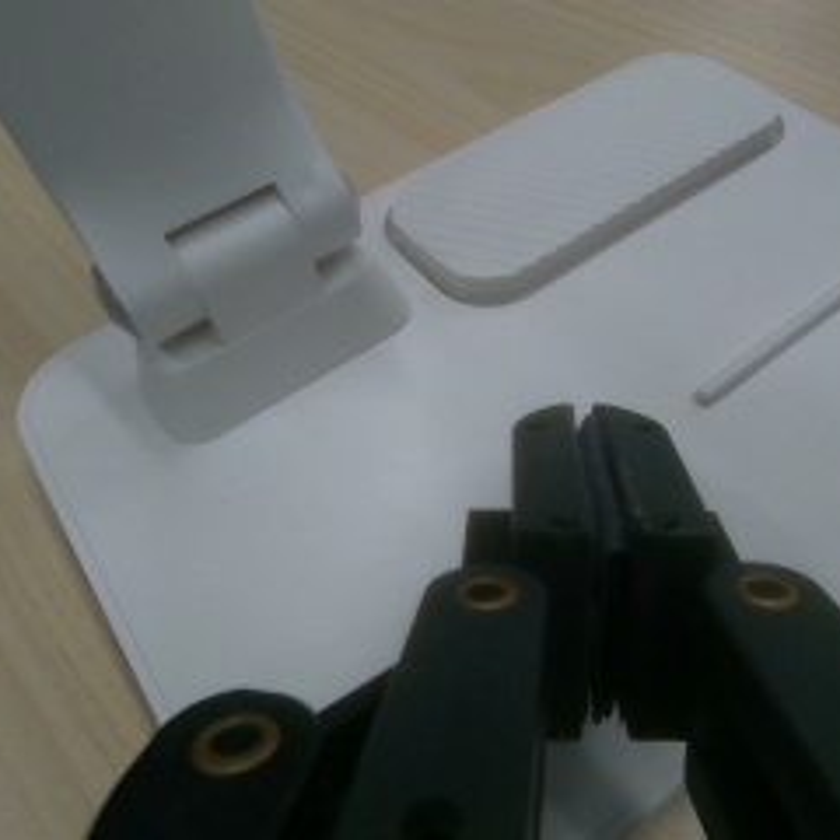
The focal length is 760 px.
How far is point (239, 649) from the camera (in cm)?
10.6
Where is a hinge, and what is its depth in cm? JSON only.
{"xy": [229, 281], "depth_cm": 11.5}
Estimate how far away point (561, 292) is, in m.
0.14
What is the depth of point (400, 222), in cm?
14.9
